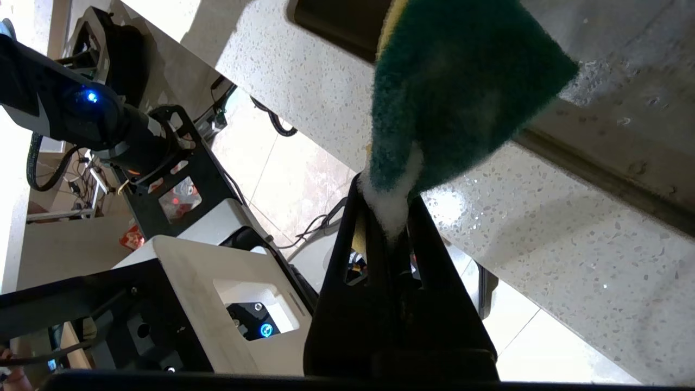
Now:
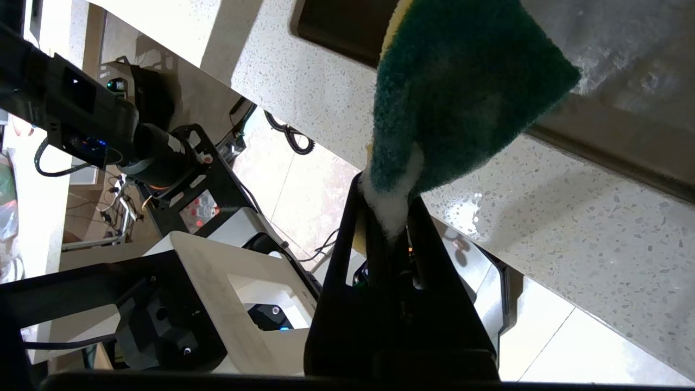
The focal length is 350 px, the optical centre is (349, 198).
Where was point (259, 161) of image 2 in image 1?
[240, 140]
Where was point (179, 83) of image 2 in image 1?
[157, 51]
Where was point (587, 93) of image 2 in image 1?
[585, 104]
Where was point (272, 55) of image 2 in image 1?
[265, 41]
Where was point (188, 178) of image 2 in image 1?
[169, 164]
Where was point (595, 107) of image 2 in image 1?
[591, 119]
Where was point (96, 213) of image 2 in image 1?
[64, 184]
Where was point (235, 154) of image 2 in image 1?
[216, 131]
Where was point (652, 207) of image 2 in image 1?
[653, 237]
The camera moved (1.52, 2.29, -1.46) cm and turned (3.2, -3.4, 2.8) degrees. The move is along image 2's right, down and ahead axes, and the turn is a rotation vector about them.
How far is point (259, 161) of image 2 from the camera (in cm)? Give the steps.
Same point in image 1: (240, 140)
Lens distortion: small
With the camera's turn undone = (240, 140) rotated by (-3.2, 3.4, -2.8) degrees = (261, 165)
Disparity in y = 165 - 161 = 4 px, too small to triangulate
Estimated depth ≈ 177.6 cm
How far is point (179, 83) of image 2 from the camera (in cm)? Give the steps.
Same point in image 1: (157, 51)
Lens distortion: small
With the camera's turn undone = (157, 51) rotated by (-3.2, 3.4, -2.8) degrees = (181, 86)
Disparity in y = 86 - 83 = 3 px, too small to triangulate
Estimated depth ≈ 216.5 cm
